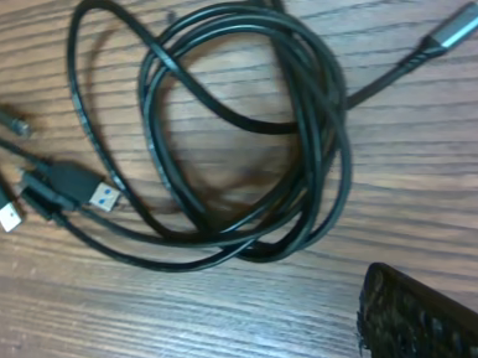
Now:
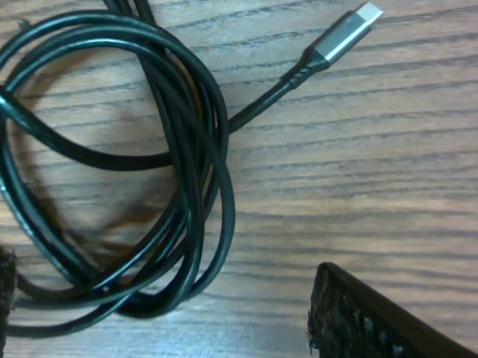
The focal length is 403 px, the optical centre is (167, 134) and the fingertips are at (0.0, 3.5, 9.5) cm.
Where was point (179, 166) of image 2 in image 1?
[302, 133]
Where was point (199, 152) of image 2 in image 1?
[320, 123]
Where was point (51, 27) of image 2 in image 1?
[203, 16]
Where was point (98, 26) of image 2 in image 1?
[241, 15]
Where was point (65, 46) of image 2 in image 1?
[214, 31]
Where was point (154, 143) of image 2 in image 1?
[275, 116]
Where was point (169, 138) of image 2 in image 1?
[294, 109]
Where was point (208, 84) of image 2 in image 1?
[332, 66]
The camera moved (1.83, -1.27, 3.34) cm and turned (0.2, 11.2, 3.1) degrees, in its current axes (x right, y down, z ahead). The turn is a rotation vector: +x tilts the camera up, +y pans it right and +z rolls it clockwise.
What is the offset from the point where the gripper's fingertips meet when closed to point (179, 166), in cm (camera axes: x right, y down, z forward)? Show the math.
Same point in image 1: (302, 133)
Lens distortion: small
With the camera's turn undone = (302, 133) rotated by (-0.2, -11.2, -3.1) degrees = (219, 130)
Parallax in x = 219 - 179 = 40 px
Pixels from centre = 219 - 167 = 52 px
Depth = (focal length * move right - pixels from centre * move ahead) / parallax = (403 * 1.83 - 52 * 3.34) / 40 = (737.49 - 173.68) / 40 = 563.81 / 40 = 14.1 cm
Right of the camera = (x - centre x) * depth / focal length = (179 - 167) * 14.1 / 403 = 0.4 cm
Down from the camera = (y - centre y) * depth / focal length = (166 - 134) * 14.1 / 403 = 1.1 cm
From the fingertips = (right, down, depth) - fingertips = (0.4, 1.1, 14.1) - (0.0, 3.5, 9.5) = (0.4, -2.4, 4.6) cm
Would the fingertips close on that exact spot? no
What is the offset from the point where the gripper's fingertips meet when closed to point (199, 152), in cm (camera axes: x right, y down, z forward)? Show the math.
Same point in image 1: (320, 123)
Lens distortion: small
With the camera's turn undone = (320, 123) rotated by (-0.2, -11.2, -3.1) degrees = (234, 119)
Parallax in x = 234 - 199 = 35 px
Pixels from centre = 234 - 167 = 67 px
Depth = (focal length * move right - pixels from centre * move ahead) / parallax = (403 * 1.83 - 67 * 3.34) / 35 = (737.49 - 223.78) / 35 = 513.71 / 35 = 14.7 cm
Right of the camera = (x - centre x) * depth / focal length = (199 - 167) * 14.7 / 403 = 1.2 cm
Down from the camera = (y - centre y) * depth / focal length = (152 - 134) * 14.7 / 403 = 0.7 cm
From the fingertips = (right, down, depth) - fingertips = (1.2, 0.7, 14.7) - (0.0, 3.5, 9.5) = (1.2, -2.8, 5.2) cm
Would the fingertips close on that exact spot? no
